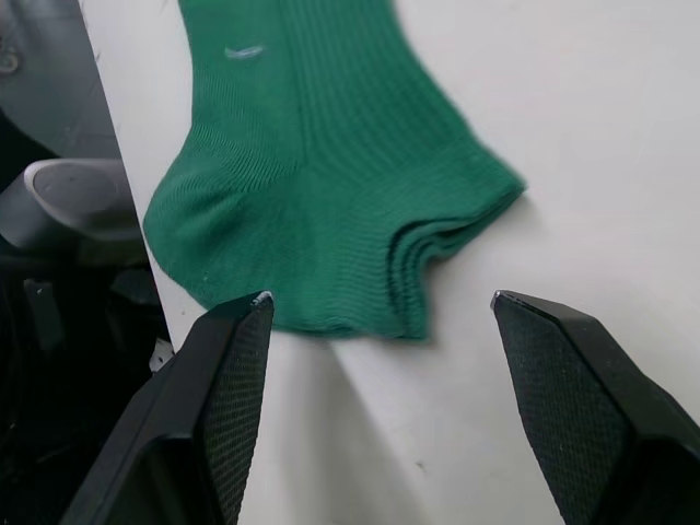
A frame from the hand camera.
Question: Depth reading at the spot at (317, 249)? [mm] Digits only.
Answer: 123

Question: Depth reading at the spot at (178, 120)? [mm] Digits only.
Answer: 167

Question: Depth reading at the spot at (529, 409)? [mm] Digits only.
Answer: 85

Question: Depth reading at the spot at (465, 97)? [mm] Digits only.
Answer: 139

